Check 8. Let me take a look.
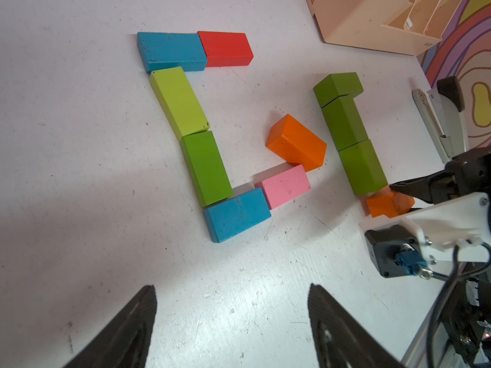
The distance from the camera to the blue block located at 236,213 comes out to 18.4 cm.
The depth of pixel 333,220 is 26.2 cm.
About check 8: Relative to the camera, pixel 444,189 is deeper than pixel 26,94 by 7.8 cm.
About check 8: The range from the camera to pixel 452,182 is 21.0 cm.
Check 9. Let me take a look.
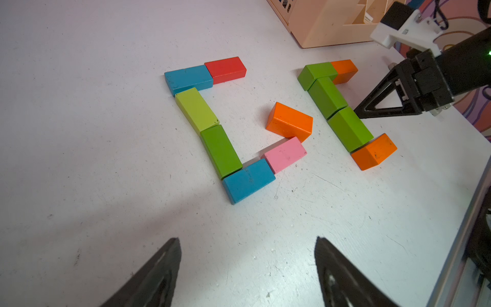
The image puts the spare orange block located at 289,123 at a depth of 23.6 cm.
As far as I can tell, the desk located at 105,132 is 19.6 cm from the camera.
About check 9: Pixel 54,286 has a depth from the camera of 13.9 cm.
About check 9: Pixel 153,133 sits 21.0 cm from the camera.
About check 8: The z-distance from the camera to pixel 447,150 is 43.9 cm.
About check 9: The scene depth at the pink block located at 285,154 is 23.0 cm.
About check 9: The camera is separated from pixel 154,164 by 19.7 cm.
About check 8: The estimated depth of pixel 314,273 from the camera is 23.1 cm.
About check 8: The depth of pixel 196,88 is 20.8 cm.
